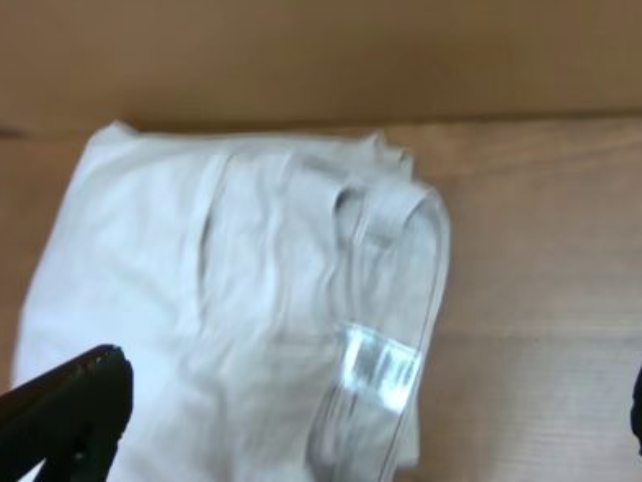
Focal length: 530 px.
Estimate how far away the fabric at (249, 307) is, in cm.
35.4
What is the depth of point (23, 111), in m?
0.444
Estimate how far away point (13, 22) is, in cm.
33.3
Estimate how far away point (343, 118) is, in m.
0.434
